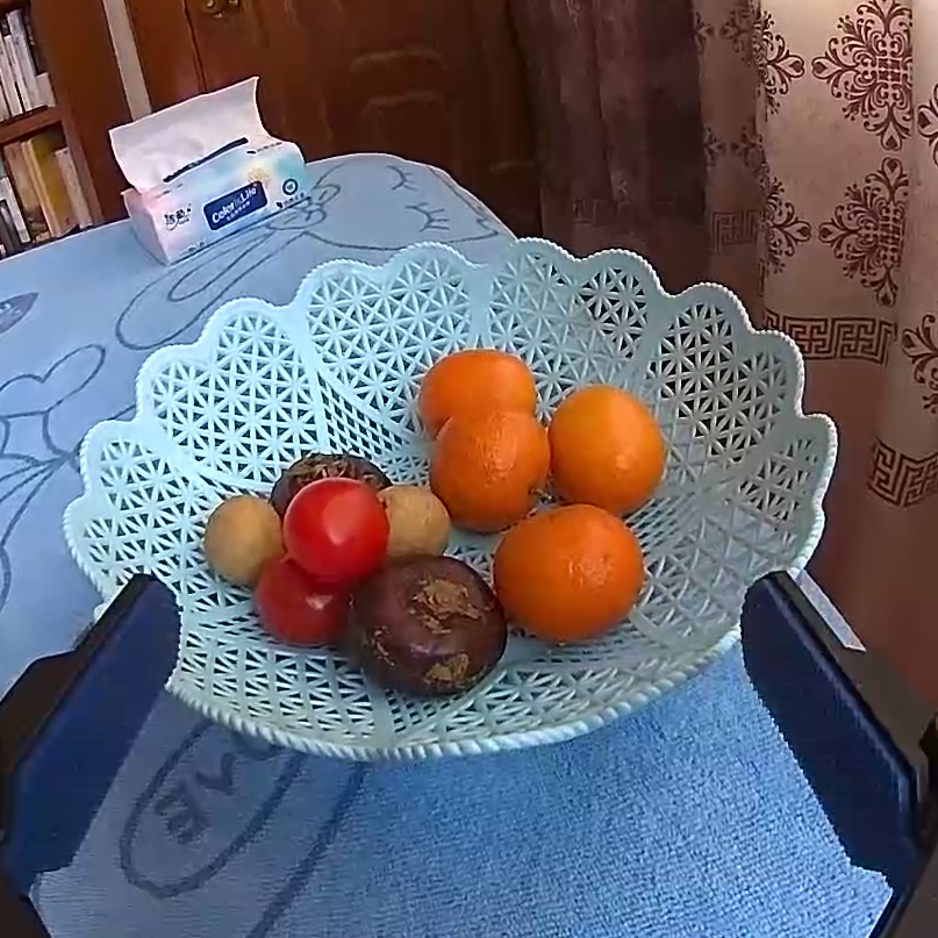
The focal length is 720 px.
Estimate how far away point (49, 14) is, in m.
1.02
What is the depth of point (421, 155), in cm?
140.5
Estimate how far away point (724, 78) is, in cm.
83.3
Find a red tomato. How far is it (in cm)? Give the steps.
Location: (335, 531)
Edges: (335, 478), (335, 585)
Apparent span = 585 - 478 = 107 px
True span ≈ 2.7 cm
Distance = focal length · true span / apparent span = 720 · 2.7 / 107 = 18.2 cm
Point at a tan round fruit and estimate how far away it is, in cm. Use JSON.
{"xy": [244, 525], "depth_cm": 19.9}
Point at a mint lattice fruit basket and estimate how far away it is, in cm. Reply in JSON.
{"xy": [329, 369], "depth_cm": 27.8}
